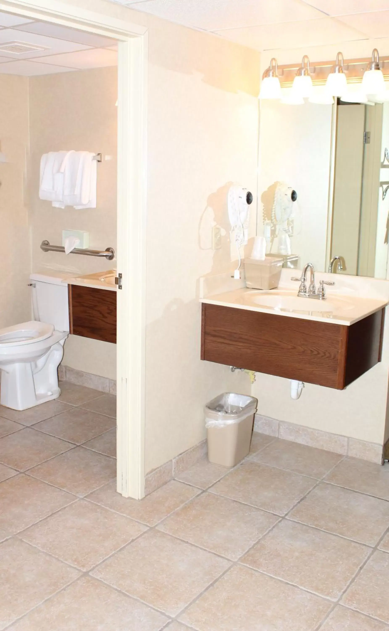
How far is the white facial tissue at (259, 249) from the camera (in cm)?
323.8
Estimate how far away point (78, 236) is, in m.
3.920
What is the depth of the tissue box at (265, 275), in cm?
320.9
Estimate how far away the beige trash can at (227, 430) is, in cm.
307.8
